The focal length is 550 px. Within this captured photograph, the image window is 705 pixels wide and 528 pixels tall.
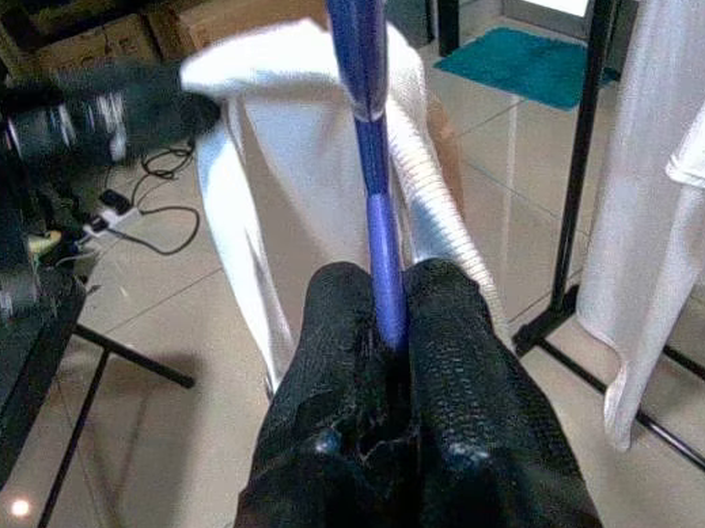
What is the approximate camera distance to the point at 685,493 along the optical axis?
819 mm

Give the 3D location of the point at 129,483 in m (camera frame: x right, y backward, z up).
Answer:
(-0.401, -1.008, -0.395)

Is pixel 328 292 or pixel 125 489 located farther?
pixel 125 489

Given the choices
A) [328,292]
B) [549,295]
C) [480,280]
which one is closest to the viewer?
[328,292]

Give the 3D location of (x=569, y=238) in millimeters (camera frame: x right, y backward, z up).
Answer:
(362, -913, 44)

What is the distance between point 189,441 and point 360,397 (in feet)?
3.487

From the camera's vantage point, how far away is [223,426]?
1035 mm

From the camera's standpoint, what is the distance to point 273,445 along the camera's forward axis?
0.063 m

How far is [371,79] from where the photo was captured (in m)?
0.074

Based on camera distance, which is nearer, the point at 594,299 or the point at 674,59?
the point at 674,59

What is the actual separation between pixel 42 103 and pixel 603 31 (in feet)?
2.264

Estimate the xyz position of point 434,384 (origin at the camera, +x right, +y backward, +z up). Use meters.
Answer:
(0.009, -0.063, -0.014)

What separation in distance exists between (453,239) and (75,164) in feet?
0.495

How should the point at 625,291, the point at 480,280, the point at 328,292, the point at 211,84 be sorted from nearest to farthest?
the point at 328,292 < the point at 480,280 < the point at 211,84 < the point at 625,291

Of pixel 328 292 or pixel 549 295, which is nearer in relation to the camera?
pixel 328 292

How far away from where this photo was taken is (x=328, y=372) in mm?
68

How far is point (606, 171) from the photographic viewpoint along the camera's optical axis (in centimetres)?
79.8

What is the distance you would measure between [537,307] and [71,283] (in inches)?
32.86

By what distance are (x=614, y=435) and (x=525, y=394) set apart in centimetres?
93.3

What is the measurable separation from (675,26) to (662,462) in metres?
0.635

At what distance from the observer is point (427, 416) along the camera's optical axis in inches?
2.41

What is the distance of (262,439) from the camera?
6.7 centimetres

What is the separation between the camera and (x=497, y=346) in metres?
0.076
